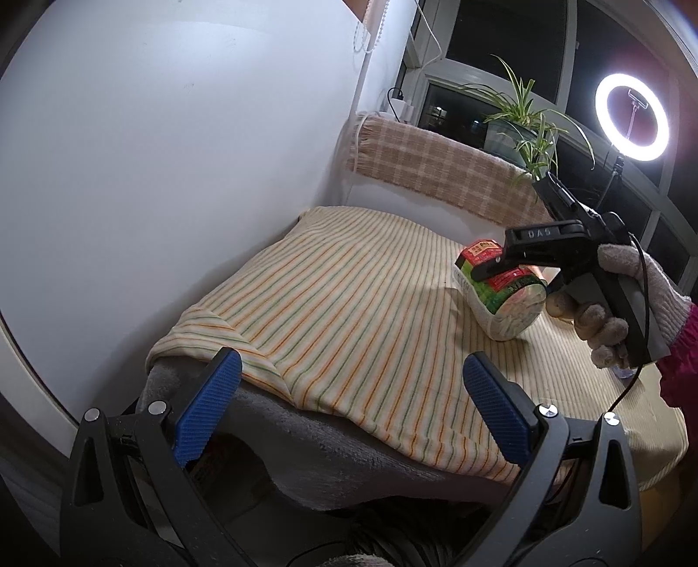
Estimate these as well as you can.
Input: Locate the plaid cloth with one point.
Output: (436, 165)
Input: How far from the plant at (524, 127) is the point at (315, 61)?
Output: 49.5 cm
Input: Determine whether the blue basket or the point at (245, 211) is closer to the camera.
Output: Not visible
